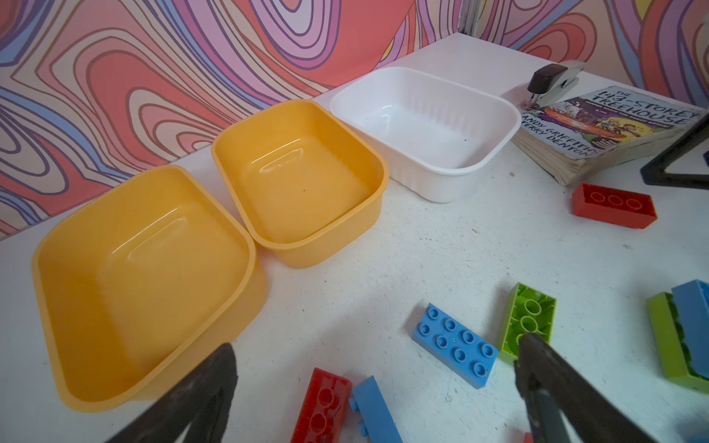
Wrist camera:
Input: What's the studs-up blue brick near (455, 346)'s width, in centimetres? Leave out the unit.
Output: 3.4
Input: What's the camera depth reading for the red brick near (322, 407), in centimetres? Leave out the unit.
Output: 19.6
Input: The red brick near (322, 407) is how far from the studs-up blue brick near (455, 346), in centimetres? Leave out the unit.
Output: 11.8
